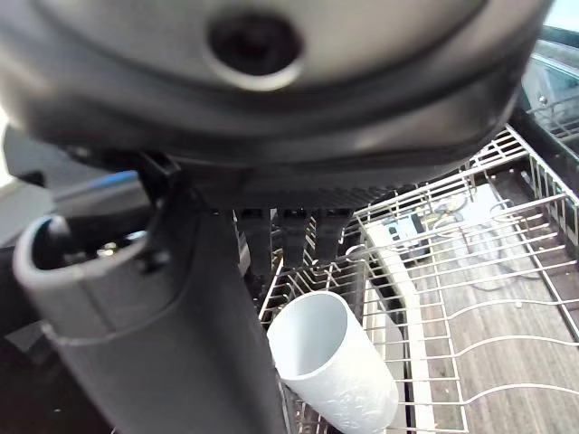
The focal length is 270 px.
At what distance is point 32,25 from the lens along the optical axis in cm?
3.6

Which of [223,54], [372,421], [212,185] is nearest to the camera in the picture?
[223,54]

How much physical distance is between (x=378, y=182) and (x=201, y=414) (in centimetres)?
7.4

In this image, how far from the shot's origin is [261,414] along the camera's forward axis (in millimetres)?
87

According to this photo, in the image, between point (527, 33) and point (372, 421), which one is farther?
point (372, 421)

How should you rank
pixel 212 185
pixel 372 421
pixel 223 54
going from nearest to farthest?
pixel 223 54 → pixel 212 185 → pixel 372 421

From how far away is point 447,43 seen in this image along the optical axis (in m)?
0.042

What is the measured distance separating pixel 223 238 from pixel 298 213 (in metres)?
0.070

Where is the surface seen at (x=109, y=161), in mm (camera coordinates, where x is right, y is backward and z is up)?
(-35, -54, 13)

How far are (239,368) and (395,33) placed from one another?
0.082 m

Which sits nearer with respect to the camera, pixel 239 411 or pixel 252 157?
pixel 252 157

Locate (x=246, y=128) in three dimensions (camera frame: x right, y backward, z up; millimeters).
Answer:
(-8, -51, 18)

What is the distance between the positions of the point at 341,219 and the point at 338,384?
0.148 meters

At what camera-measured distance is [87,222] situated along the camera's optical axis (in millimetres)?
53

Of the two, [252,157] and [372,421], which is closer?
[252,157]

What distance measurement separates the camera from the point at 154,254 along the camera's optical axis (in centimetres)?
5.0

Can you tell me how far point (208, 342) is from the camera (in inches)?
2.52

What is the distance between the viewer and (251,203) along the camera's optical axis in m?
0.074

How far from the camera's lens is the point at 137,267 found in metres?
0.049

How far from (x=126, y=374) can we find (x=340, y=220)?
96 mm

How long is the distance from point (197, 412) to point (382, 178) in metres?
0.075

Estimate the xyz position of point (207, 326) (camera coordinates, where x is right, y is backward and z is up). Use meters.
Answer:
(-0.019, -0.063, -0.023)

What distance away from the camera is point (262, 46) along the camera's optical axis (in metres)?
0.042
